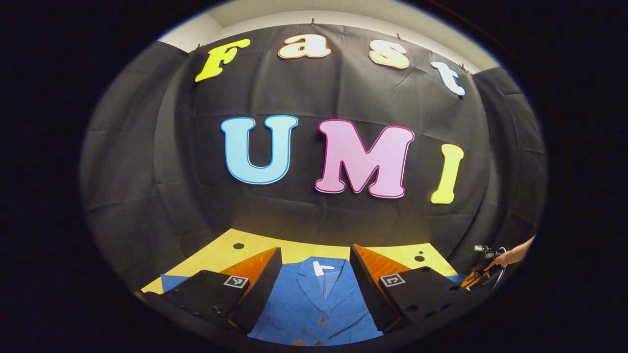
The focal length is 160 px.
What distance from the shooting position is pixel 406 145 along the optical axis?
0.504m

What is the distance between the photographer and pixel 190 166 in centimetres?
62.7

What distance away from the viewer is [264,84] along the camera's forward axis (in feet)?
1.655

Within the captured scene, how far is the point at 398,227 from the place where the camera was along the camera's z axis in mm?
593

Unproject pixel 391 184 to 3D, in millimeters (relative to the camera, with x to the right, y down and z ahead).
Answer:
(296, 18, 548)

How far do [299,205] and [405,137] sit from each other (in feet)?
1.709

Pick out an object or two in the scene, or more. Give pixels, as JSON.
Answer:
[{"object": "blue buttoned shirt", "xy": [317, 304]}, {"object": "yellow wooden table", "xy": [294, 249]}]

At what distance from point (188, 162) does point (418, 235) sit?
123.7 cm

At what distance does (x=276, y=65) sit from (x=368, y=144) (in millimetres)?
537

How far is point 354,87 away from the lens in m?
0.477

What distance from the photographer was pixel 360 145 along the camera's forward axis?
0.529 metres

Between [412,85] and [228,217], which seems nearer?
[412,85]

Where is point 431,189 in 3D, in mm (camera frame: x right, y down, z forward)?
(503, 46, 537)

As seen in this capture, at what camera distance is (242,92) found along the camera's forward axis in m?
0.519

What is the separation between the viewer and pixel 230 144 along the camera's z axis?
0.574 meters

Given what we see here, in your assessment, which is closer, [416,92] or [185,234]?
[416,92]

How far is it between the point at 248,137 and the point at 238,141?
4.9 cm
